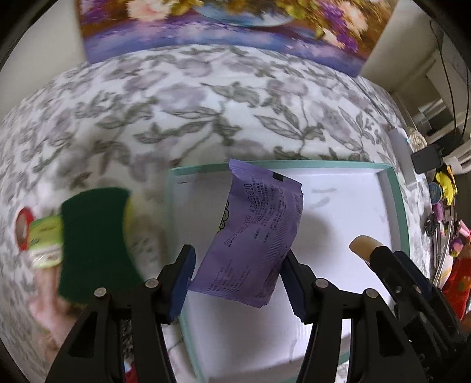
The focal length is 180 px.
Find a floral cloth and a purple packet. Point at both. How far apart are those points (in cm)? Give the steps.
Floral cloth: at (117, 121), depth: about 16.6 cm
Purple packet: at (241, 265), depth: about 9.9 cm
Gap across the image: about 19.5 cm
Depth gap = 16.6 - 9.9 = 6.7 cm
Distance = sqrt(gap across the image^2 + depth gap^2) = sqrt(19.5^2 + 6.7^2) = 20.6 cm
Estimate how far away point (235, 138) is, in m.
0.189
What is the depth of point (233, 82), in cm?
21.1
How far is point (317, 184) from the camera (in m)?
0.189
